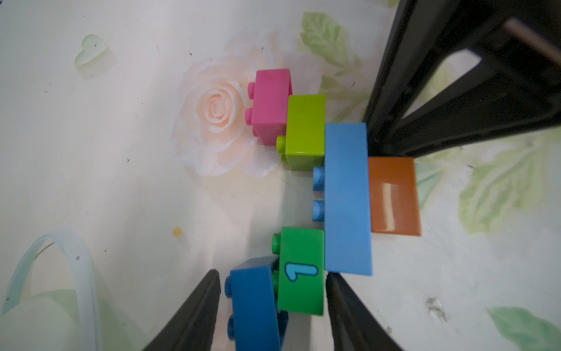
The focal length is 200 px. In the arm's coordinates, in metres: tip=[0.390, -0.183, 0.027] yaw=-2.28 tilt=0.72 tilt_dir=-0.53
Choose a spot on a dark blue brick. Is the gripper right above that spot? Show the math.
Dark blue brick: pixel (253, 304)
Spot straight below the gripper: (275, 281)
Gap right in the picture ≈ -0.008 m
Gap up in the picture ≈ -0.007 m
Picture right, in the arm's axes = (cos(yaw), sin(yaw)) = (cos(-2.28), sin(-2.28)) = (-0.651, -0.759)
Picture up, in the arm's axes = (-sin(yaw), cos(yaw)) = (0.759, -0.651)
Move = gap right * picture right + gap up * picture up = -0.008 * (-0.651, -0.759) + (-0.007) * (0.759, -0.651) = (0.000, 0.011) m
Target = tip + move = (0.390, -0.183) + (0.000, 0.011) = (0.390, -0.172) m
Length of the move = sqrt(0.000^2 + 0.011^2) = 0.011 m
Lined up (within 0.02 m)? 0.011 < 0.02, so yes
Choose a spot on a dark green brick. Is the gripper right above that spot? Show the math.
Dark green brick: pixel (301, 270)
Spot straight below the gripper: (275, 281)
Gap right in the picture ≈ 0.013 m
Gap up in the picture ≈ 0.007 m
Picture right, in the arm's axes = (cos(yaw), sin(yaw)) = (cos(-2.28), sin(-2.28)) = (-0.651, -0.759)
Picture up, in the arm's axes = (-sin(yaw), cos(yaw)) = (0.759, -0.651)
Move = gap right * picture right + gap up * picture up = 0.013 * (-0.651, -0.759) + 0.007 * (0.759, -0.651) = (-0.003, -0.014) m
Target = tip + move = (0.390, -0.183) + (-0.003, -0.014) = (0.387, -0.197) m
Length of the move = sqrt((-0.003)^2 + (-0.014)^2) = 0.014 m
Lined up (within 0.02 m)? 0.014 < 0.02, so yes
